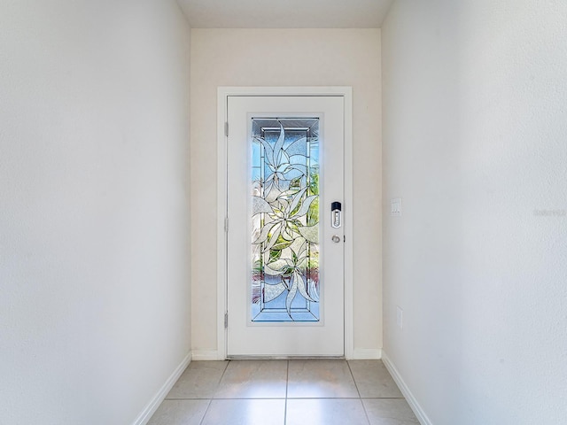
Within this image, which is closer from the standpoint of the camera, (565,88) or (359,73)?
(565,88)

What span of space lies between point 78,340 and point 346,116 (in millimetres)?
2160

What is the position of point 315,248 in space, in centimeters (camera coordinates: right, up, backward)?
(25, -27, -254)

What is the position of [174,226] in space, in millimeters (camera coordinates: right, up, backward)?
(-714, -90, -2174)

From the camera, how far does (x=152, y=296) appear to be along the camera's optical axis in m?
1.85

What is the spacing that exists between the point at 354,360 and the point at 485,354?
1.45 metres

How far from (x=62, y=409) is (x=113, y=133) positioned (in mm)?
1073

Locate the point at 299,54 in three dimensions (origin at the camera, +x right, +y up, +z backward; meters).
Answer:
(0.12, 1.20, -2.53)

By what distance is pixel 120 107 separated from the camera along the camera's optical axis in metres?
1.51

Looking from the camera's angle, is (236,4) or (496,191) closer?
(496,191)

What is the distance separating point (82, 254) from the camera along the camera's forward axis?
4.10ft

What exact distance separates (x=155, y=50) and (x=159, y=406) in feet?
6.66

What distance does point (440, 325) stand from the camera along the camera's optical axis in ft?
4.99

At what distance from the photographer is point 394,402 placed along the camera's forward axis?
1.93 m

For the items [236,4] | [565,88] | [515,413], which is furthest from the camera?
[236,4]

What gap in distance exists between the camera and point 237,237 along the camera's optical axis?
254 cm

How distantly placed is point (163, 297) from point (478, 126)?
183 centimetres

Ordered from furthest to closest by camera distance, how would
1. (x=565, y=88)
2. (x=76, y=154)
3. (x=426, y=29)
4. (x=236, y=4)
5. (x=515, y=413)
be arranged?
(x=236, y=4), (x=426, y=29), (x=76, y=154), (x=515, y=413), (x=565, y=88)

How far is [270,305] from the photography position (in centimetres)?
253

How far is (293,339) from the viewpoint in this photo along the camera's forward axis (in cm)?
252

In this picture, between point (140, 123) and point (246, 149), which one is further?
point (246, 149)

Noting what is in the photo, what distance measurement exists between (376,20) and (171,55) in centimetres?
149

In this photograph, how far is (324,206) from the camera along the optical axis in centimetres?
253
